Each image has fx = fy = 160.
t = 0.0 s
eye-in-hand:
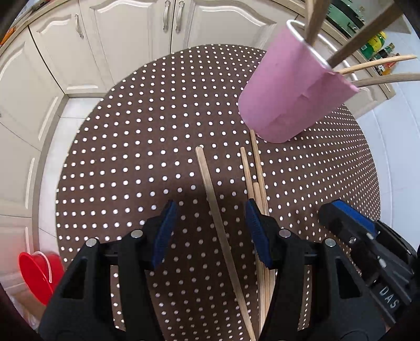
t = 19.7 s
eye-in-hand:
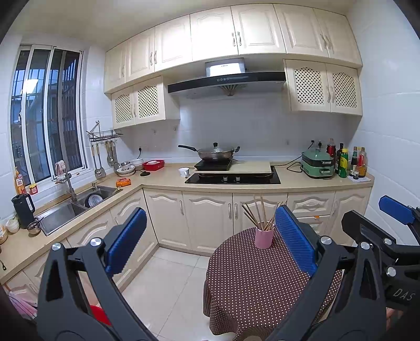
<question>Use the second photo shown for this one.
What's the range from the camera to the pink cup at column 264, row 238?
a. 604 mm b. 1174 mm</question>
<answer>a</answer>
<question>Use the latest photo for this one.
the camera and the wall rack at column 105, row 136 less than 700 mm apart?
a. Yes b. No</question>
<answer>b</answer>
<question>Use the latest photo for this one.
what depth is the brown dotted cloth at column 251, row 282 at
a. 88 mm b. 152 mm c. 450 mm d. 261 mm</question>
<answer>c</answer>
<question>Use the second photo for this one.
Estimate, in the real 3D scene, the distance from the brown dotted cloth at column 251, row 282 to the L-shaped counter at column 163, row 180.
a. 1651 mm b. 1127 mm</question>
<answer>b</answer>
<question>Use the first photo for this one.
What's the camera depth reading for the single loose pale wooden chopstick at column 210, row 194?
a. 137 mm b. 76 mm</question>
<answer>a</answer>
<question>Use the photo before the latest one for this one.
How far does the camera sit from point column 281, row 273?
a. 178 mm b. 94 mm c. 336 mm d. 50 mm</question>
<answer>d</answer>
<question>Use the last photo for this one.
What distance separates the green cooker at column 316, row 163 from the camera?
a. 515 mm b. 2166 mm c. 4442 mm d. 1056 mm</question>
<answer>d</answer>
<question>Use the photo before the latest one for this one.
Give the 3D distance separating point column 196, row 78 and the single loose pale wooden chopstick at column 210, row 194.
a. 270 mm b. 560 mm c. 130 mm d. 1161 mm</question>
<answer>c</answer>
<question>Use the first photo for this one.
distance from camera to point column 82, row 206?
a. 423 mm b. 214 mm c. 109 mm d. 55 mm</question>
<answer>c</answer>
